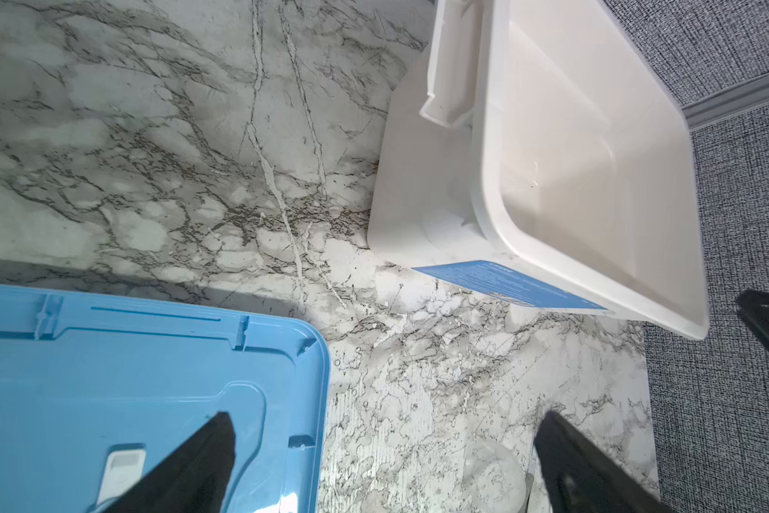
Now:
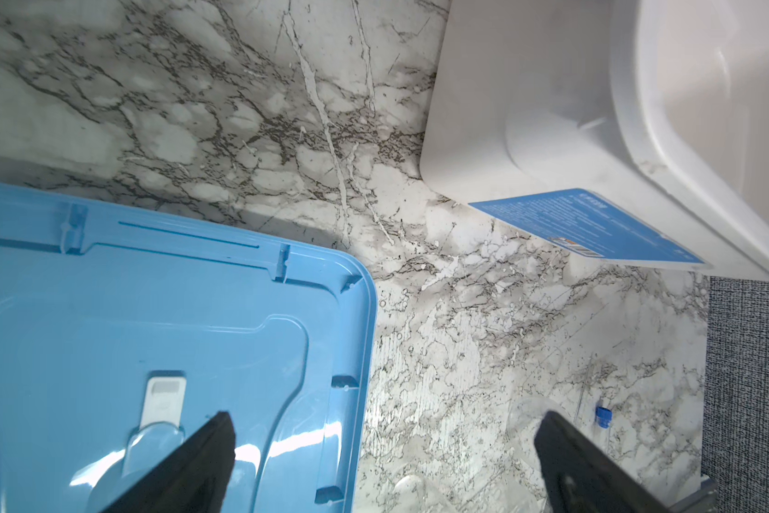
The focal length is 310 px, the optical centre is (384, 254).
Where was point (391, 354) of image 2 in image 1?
[346, 410]
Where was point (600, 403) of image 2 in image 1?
hidden
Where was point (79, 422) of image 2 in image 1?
[35, 505]
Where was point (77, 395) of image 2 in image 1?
[36, 477]
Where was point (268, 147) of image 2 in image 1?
[231, 232]
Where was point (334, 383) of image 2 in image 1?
[291, 443]
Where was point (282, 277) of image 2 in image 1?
[241, 346]
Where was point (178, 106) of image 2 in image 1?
[151, 204]
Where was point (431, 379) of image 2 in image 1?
[386, 432]
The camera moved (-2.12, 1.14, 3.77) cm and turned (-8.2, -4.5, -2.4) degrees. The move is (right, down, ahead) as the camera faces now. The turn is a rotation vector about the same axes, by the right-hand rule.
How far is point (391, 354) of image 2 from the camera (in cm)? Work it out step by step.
Same point in image 1: (346, 410)
Lens distortion: small, but non-square pixels can throw off triangulation
Depth ≈ 25.3 cm
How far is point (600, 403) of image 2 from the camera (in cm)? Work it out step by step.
Same point in image 1: hidden, so can't triangulate
Depth ≈ 39.5 cm
